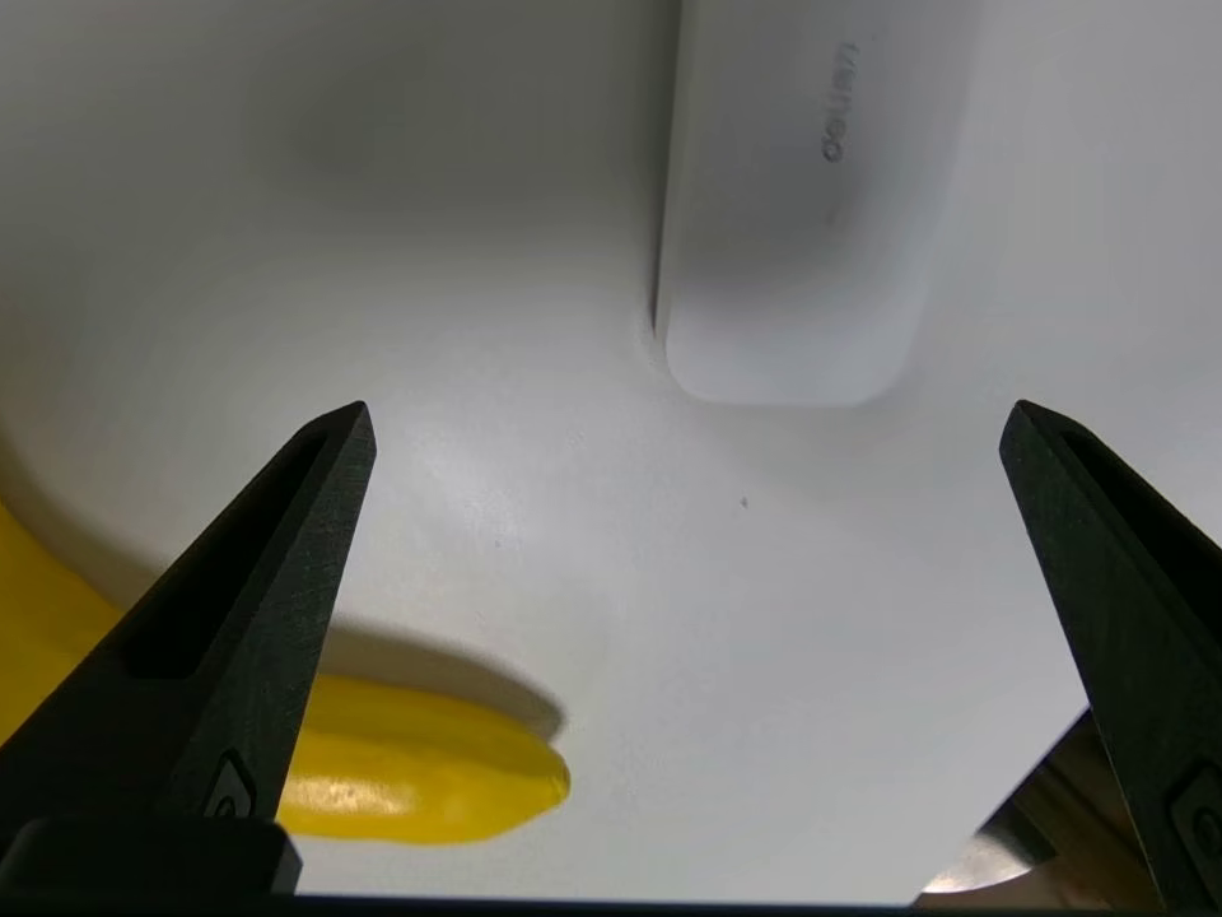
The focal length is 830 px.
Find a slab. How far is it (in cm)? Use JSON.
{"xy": [805, 205], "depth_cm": 18.1}
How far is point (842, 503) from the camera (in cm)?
24.2
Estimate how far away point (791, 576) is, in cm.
24.6
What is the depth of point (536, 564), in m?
0.23
